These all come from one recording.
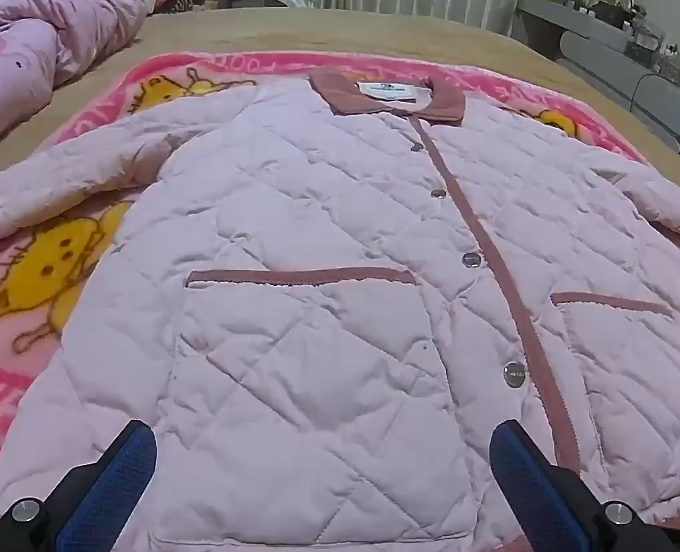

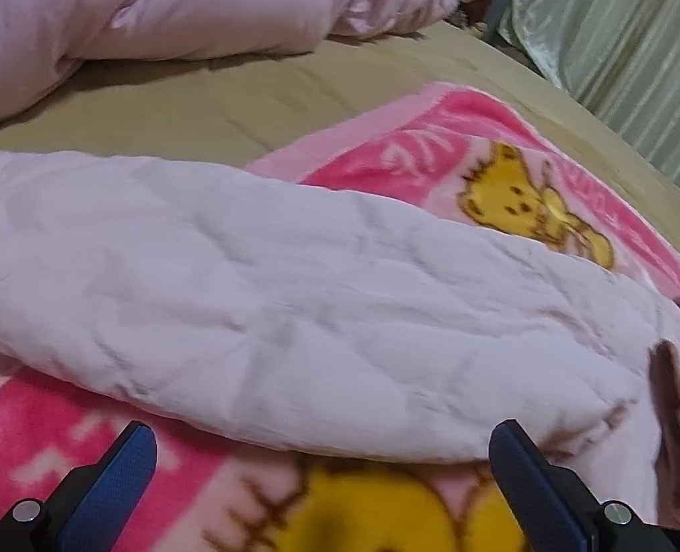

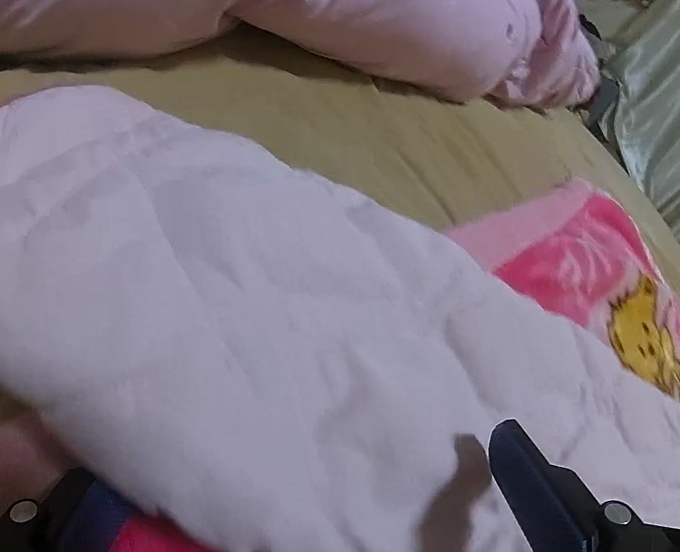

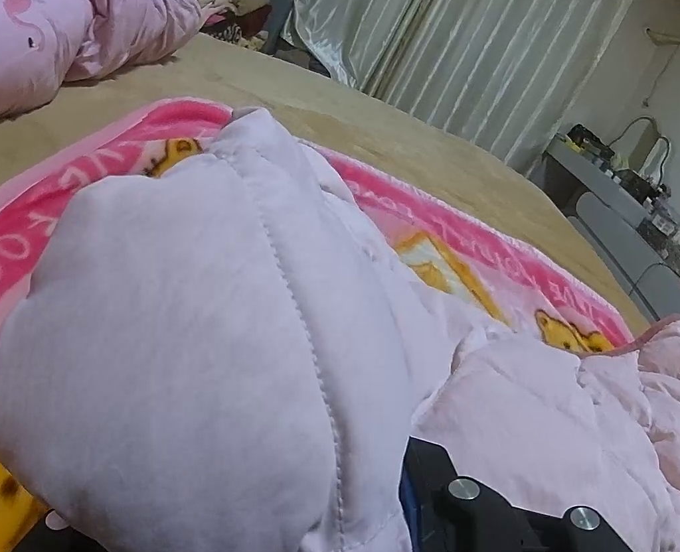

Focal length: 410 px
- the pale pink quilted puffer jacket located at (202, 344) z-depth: 2 inches
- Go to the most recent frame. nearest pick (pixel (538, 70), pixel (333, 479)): Pixel (333, 479)
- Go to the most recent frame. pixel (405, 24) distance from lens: 85 inches
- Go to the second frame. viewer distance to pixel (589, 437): 7 inches
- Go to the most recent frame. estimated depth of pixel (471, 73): 93 inches
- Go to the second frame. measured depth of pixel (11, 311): 5 inches
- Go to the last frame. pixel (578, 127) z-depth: 99 inches
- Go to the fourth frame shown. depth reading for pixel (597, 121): 97 inches
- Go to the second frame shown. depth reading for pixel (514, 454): 4 inches
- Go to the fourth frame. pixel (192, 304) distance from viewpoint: 2 inches
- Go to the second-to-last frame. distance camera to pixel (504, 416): 5 inches
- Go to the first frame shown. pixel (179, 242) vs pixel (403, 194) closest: Pixel (179, 242)
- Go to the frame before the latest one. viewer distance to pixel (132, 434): 3 inches
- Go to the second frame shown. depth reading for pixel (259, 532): 5 inches
